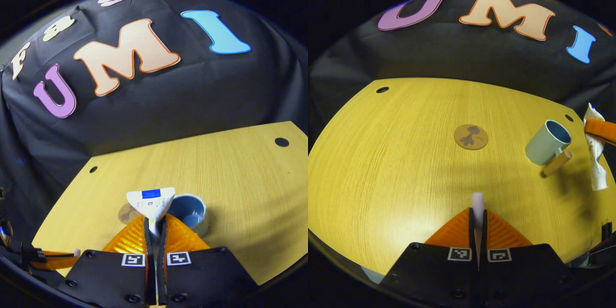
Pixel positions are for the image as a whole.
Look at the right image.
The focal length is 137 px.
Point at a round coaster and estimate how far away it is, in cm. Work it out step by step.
Location: (470, 136)
Edge pixels: (453, 137), (488, 137)
Apparent span = 488 - 453 = 35 px
Actual span ~ 7.3 cm
Depth = focal length * actual span / apparent span = 137 * 7.3 / 35 = 28.6 cm
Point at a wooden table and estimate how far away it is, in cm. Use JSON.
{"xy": [386, 171], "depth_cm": 19.3}
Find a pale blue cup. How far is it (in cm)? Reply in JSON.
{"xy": [548, 142], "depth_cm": 22.7}
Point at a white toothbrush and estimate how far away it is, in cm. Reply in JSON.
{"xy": [477, 201], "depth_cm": 13.7}
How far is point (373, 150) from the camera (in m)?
0.20
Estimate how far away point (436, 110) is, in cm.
31.2
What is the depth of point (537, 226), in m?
0.20
